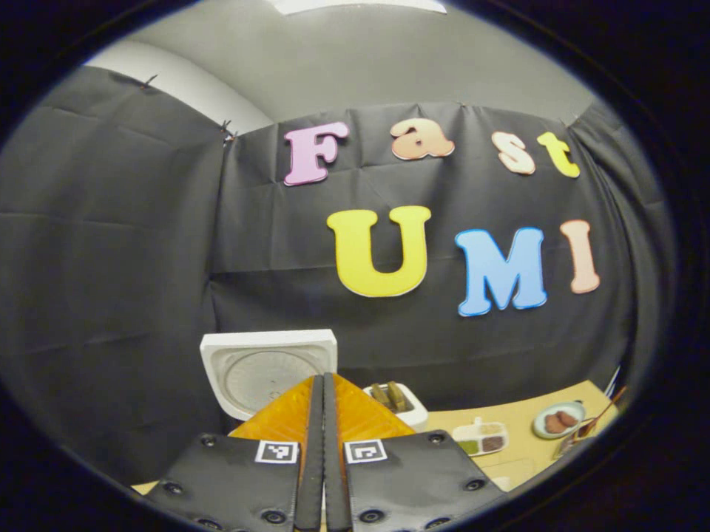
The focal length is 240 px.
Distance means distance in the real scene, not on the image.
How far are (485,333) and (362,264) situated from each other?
523mm

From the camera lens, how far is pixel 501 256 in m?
0.717

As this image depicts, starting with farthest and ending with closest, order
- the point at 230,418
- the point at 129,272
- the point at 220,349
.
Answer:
the point at 230,418 > the point at 129,272 > the point at 220,349

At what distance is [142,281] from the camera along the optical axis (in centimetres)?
54.2

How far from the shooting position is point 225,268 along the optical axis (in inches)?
34.70

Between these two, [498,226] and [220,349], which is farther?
[498,226]

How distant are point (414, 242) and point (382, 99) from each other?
7.320 ft

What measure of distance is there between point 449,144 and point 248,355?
1.034m

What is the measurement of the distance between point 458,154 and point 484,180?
156mm

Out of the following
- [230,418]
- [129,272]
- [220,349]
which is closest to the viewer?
[220,349]

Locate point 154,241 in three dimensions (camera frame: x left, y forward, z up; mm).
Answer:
(693, 600, 101)

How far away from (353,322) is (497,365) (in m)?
0.581

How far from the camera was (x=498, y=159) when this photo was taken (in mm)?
731

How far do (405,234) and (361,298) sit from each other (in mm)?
292

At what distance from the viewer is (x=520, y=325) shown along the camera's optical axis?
673mm

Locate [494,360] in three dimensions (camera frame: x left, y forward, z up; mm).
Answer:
(-519, 684, -376)

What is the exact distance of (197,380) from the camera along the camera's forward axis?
0.683 metres

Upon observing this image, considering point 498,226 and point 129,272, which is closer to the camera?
point 129,272

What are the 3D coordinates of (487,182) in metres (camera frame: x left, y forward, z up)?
(-0.513, 0.744, 0.355)

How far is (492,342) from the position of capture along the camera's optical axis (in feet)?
2.277

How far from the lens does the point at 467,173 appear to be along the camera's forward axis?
76.4 centimetres

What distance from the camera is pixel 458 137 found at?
77.9 centimetres
